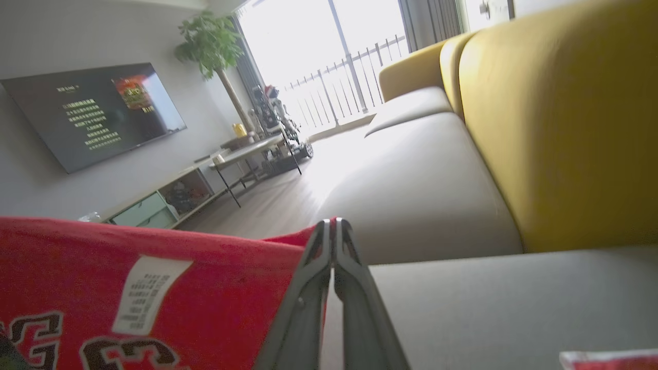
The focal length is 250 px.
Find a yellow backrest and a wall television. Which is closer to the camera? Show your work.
Yellow backrest: at (555, 129), depth ≈ 39.8 cm
Wall television: at (92, 113), depth ≈ 211.6 cm
Depths: 39.8 < 211.6
Closer to the camera: yellow backrest
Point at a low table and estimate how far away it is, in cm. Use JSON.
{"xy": [252, 149], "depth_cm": 245.5}
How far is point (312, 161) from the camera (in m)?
3.09
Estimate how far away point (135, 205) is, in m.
2.03
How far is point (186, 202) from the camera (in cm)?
263.0
